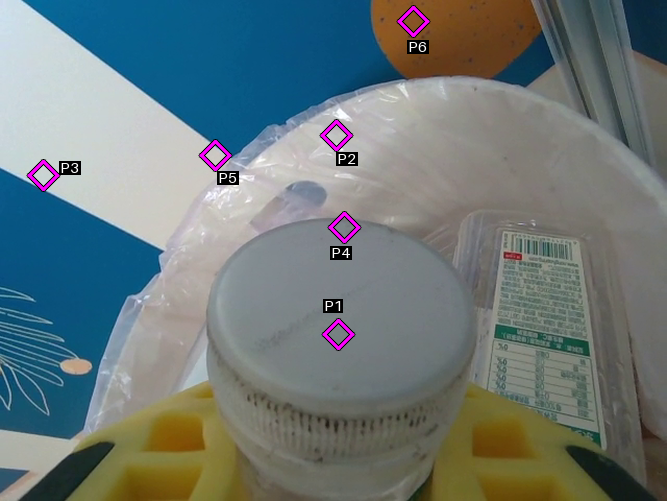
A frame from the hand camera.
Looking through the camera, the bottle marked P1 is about 59 mm away.
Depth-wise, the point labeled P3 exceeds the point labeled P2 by 114 mm.
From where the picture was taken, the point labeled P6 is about 297 mm away.
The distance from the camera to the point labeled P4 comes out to 75 mm.
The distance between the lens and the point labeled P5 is 338 mm.
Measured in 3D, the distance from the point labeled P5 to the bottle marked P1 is 309 mm.
